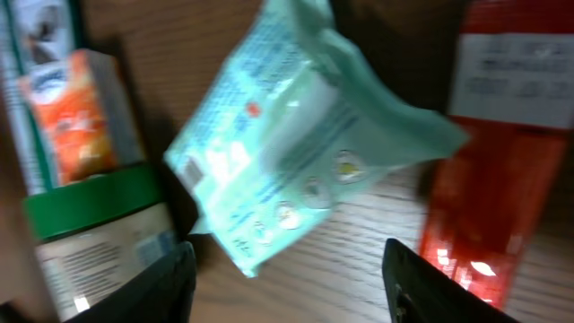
If this photo were flipped vertically, which side of the pale teal pouch at <300, 131> would the red packet at <513, 91> appear on, right or left? Answer: right
After trading the spots of the pale teal pouch at <300, 131> and the red packet at <513, 91>, which way would the pale teal pouch at <300, 131> have moved in the picture, right or left? Answer: right
